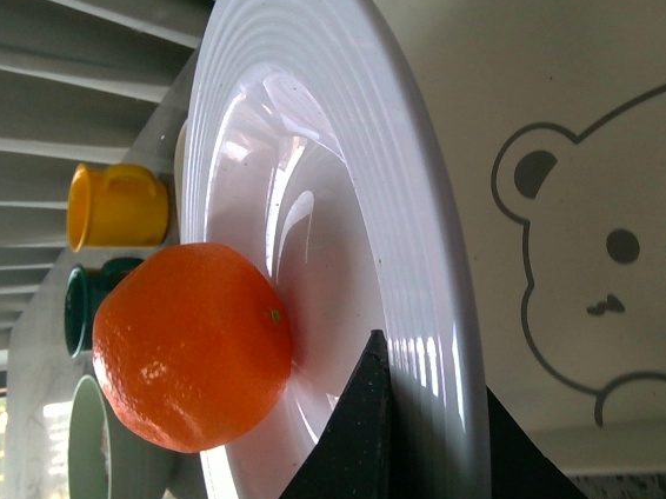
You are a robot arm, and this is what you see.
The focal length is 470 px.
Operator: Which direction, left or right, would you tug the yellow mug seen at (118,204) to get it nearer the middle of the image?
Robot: right
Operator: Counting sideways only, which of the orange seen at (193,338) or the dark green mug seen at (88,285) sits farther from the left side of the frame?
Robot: the orange
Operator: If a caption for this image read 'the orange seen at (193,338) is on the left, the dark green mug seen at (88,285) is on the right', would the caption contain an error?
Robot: yes
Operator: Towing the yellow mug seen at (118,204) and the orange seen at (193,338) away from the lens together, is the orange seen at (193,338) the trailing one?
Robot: yes
